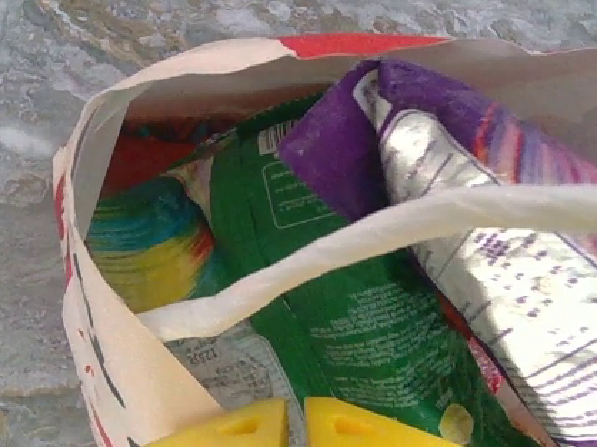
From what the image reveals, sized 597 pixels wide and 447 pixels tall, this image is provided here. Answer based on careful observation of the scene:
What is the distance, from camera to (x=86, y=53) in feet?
1.028

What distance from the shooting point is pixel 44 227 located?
302 millimetres

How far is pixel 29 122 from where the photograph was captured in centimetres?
29.8

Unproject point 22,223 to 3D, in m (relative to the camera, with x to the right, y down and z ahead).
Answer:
(-0.149, 0.000, 0.296)

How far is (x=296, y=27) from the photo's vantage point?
0.384 meters

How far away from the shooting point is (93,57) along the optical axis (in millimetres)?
315

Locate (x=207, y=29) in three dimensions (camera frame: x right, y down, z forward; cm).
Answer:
(-5.7, -12.3, 35.1)

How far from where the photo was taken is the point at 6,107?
292 mm

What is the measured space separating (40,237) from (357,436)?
10.65 inches

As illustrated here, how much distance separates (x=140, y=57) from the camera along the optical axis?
33.0 cm

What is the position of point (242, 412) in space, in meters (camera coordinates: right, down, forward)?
(-0.008, 0.028, 0.084)

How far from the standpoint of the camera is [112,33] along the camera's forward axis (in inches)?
12.61

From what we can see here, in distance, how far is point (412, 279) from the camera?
13.8 centimetres
